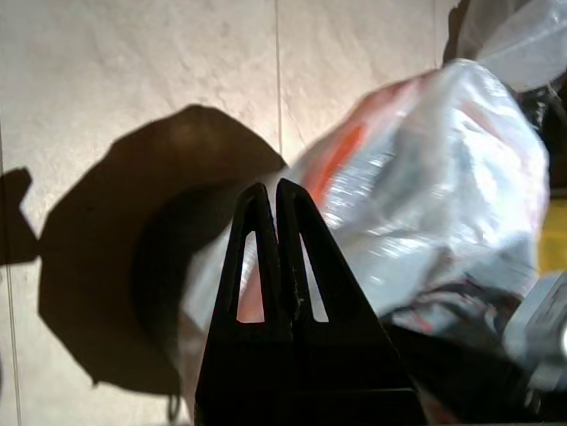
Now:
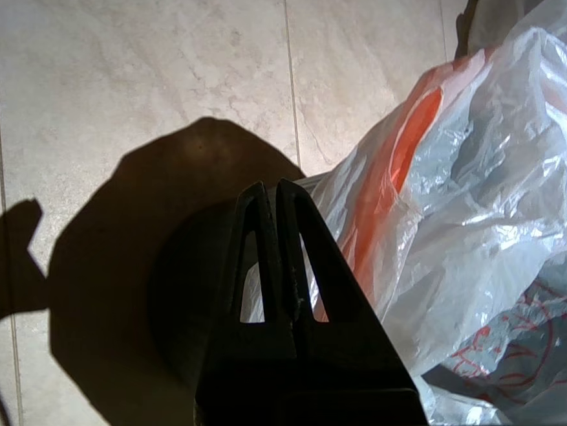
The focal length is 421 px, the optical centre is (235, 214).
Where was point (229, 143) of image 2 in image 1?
[215, 130]
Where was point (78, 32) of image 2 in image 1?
[73, 22]
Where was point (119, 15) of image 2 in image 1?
[113, 7]
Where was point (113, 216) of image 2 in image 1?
[102, 196]
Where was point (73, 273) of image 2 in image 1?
[64, 246]
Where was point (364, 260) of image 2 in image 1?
hidden
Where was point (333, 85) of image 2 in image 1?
[319, 77]
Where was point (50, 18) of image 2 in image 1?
[47, 9]
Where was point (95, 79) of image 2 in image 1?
[88, 68]
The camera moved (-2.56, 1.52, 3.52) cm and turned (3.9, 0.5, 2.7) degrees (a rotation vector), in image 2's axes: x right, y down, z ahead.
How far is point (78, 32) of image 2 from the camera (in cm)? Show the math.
Match in image 1: (73, 22)
Lens distortion: small
Corrected for the turn = (73, 22) rotated by (-3.9, -0.5, -2.7) degrees = (65, 63)
Shift in y = 63 - 32 = 31 px
Pixels from centre = 63 - 214 = -151 px
Depth = (focal length · move down - pixels from centre · move ahead) / shift = (421 · 1.52 - (-151) · 3.52) / 31 = (639.92 - (-531.52)) / 31 = 1171.44 / 31 = 37.8 cm
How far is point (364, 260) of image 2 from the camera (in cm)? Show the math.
Match in image 1: hidden, so can't triangulate
Depth by eye ≈ 13.6 cm
